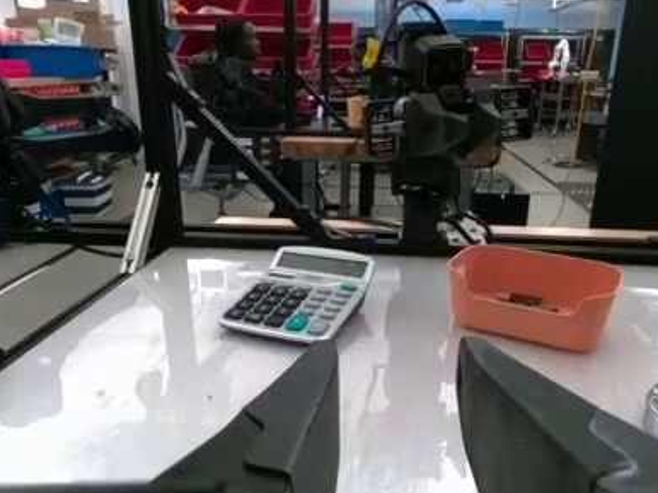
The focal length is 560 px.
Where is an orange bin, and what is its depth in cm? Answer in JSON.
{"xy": [531, 324], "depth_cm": 51.3}
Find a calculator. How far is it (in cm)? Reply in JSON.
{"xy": [300, 292], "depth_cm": 58.3}
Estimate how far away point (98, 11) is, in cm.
386.7
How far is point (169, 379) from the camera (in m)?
0.463
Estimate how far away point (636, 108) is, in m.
2.731
